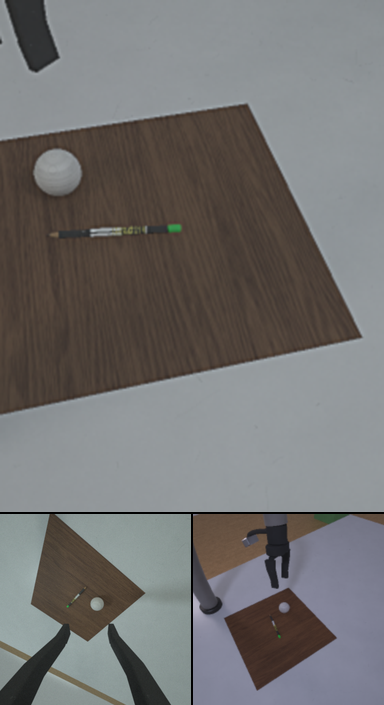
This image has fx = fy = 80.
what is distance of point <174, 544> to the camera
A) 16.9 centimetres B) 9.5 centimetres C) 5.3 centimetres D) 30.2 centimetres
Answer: A)
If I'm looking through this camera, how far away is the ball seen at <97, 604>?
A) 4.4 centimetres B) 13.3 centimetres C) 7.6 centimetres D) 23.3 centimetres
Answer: D)
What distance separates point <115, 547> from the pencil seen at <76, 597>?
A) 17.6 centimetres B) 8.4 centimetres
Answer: A)
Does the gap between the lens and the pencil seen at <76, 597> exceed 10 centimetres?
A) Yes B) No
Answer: A)
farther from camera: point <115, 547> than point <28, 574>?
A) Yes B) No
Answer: B)
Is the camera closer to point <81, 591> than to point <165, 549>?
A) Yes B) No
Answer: B)
